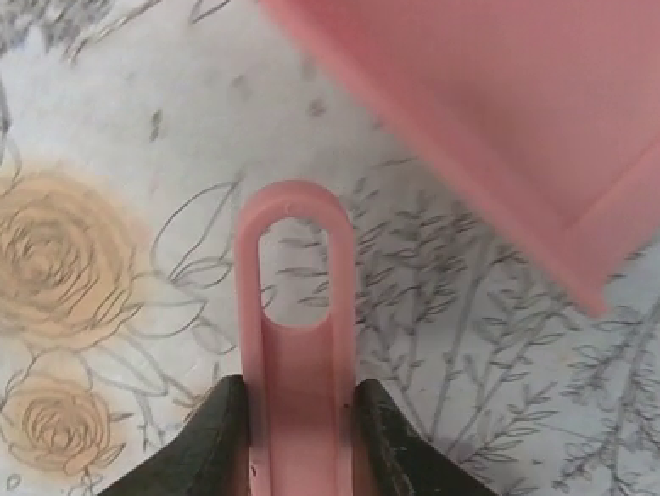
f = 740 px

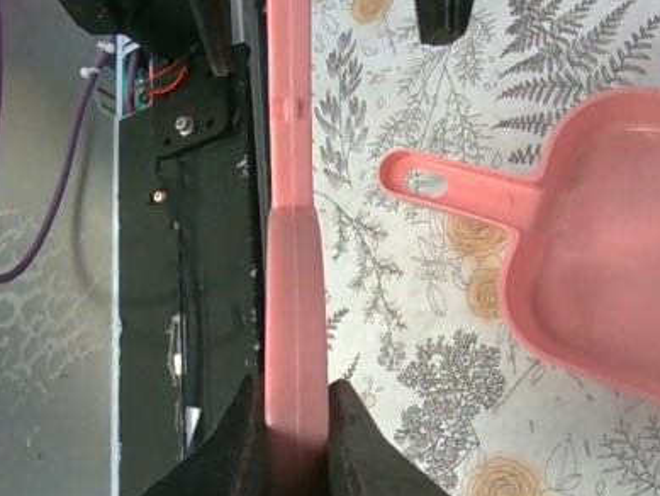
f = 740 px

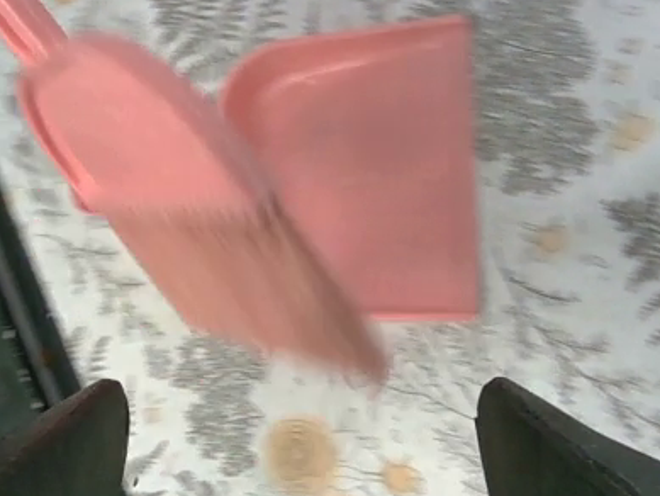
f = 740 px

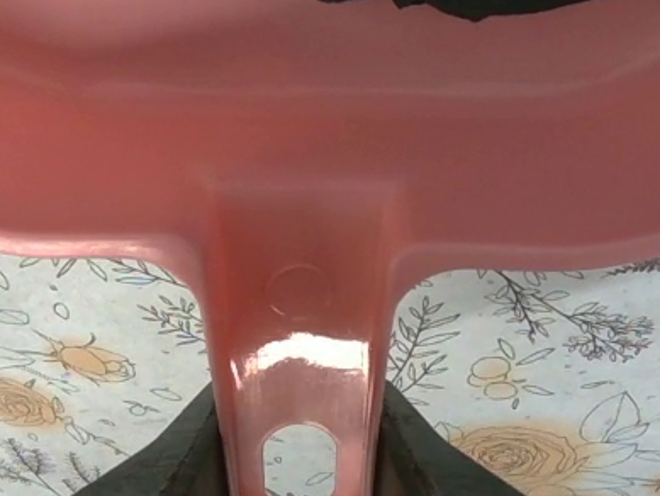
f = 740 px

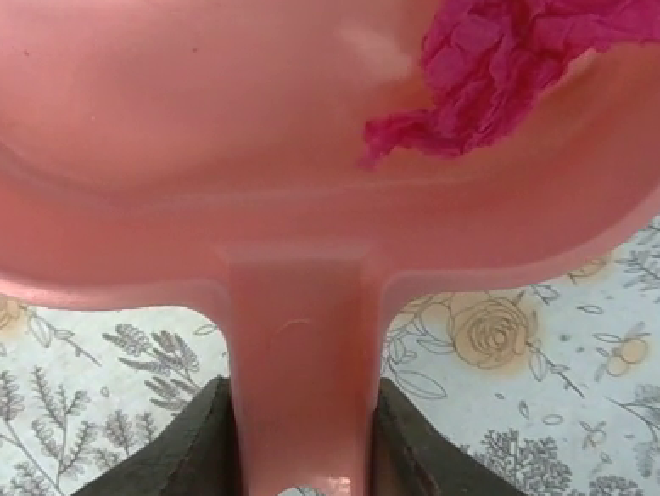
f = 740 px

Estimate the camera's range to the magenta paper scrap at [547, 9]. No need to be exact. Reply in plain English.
The magenta paper scrap at [547, 9] sits about 5 inches away.

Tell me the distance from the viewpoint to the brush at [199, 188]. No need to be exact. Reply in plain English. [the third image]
That's 7 inches.

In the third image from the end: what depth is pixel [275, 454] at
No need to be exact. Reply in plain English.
About 15 inches.

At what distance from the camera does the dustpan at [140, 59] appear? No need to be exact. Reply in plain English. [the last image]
Estimated at 5 inches.

